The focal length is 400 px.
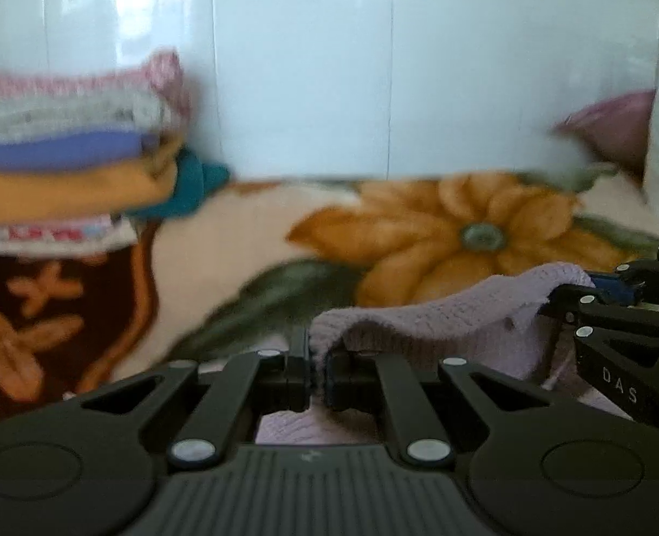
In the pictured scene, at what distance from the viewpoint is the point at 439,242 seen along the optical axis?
518 mm

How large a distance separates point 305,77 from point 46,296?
1.830ft

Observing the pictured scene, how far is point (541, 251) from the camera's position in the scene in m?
0.50

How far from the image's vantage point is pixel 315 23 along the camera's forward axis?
2.042 ft

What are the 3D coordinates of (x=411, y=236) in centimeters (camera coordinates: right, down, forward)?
(11.0, -4.2, 52.8)

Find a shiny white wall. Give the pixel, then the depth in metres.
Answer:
[306,64], 0.660 metres

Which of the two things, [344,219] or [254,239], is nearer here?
[254,239]

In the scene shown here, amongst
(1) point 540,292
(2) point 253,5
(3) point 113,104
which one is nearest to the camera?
(1) point 540,292

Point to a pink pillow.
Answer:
(613, 131)

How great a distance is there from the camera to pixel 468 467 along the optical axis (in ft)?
0.19

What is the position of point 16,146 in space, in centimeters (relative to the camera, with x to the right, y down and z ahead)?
(-41.5, -15.4, 39.7)

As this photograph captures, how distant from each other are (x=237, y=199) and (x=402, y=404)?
1.764 ft

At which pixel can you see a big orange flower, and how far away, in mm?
(464,233), 534 mm

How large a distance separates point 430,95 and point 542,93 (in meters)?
0.30

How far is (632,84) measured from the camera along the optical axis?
2.641 ft

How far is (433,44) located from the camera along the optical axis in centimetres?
68.0

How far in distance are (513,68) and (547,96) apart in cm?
12.6

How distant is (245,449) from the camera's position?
6.2cm

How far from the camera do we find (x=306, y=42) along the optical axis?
0.64 m

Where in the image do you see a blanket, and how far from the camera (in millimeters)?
(220, 249), 481 millimeters

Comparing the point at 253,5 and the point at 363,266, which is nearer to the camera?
the point at 363,266
